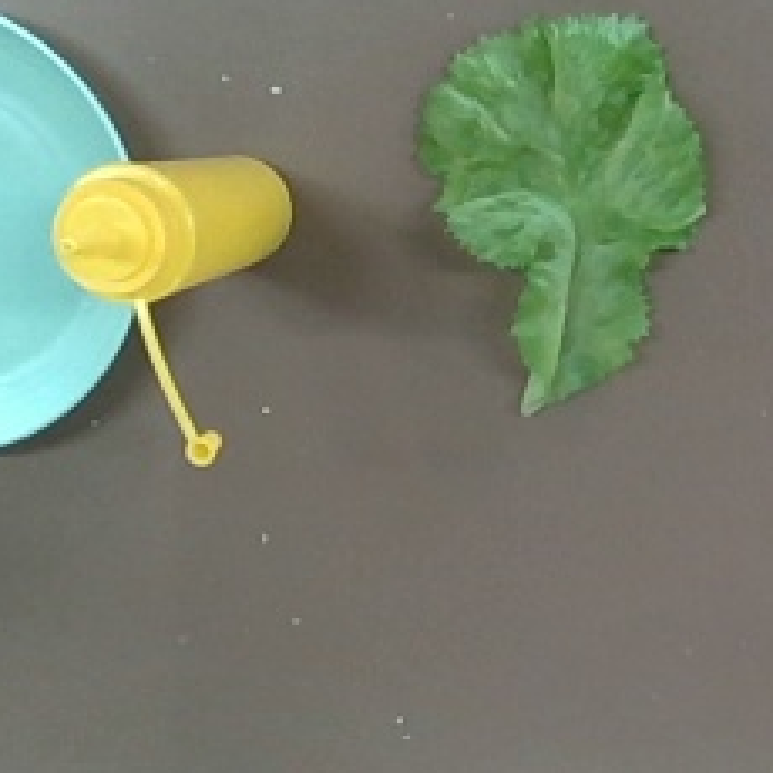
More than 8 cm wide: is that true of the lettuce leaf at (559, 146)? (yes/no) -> Yes.
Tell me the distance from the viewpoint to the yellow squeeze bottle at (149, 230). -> Around 42 cm.
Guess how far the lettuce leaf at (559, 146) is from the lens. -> 55 cm.
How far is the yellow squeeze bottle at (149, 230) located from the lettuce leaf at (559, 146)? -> 19 cm
